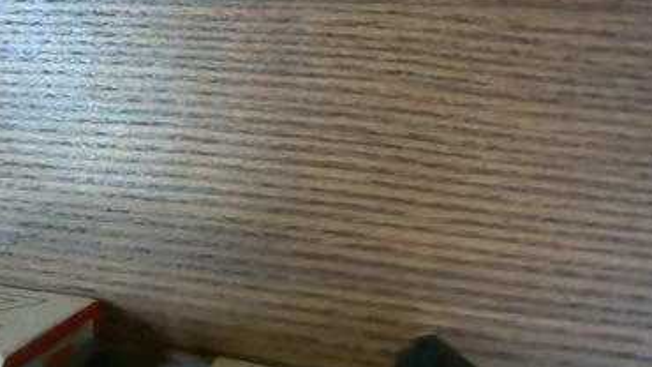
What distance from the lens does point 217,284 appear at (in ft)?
0.344

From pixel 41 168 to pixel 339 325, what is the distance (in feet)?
0.211

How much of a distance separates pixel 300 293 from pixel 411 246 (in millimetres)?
21

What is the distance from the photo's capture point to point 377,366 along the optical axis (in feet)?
0.339

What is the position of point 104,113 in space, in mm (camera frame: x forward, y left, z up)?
(104, 42, 13)

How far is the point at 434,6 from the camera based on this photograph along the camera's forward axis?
0.315ft

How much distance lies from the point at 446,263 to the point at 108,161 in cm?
6.4

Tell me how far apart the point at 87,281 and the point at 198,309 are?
0.023 m

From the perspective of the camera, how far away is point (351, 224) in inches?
3.99

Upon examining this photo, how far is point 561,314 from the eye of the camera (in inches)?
3.90

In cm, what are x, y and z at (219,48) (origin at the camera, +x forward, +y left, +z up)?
(10.0, 1.9, 2.4)

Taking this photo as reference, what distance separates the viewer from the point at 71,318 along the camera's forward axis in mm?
97

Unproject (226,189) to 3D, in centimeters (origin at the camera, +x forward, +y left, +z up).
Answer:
(10.3, 1.8, -0.1)

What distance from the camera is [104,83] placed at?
0.104 m

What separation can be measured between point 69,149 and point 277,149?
41 mm

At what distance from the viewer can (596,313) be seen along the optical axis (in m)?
0.099

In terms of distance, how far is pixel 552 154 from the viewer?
0.317ft

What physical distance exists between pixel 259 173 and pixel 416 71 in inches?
1.27
